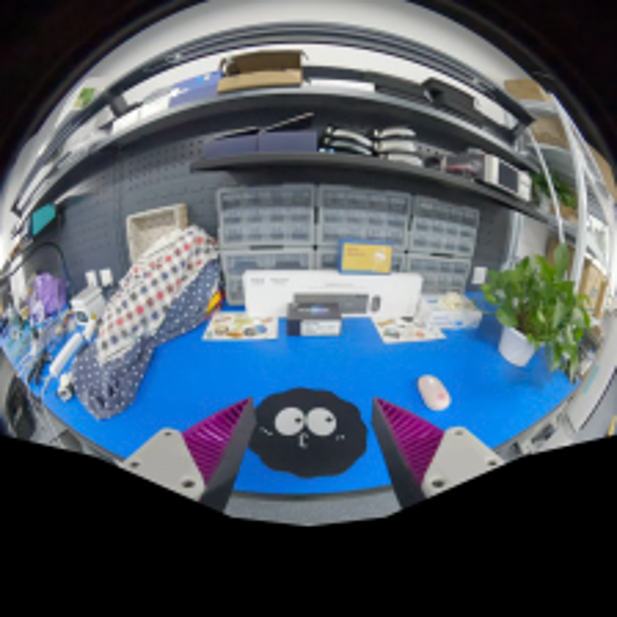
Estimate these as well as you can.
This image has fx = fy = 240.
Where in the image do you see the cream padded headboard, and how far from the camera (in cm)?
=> Not in the image
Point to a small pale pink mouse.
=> column 433, row 392
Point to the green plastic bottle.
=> No green plastic bottle visible
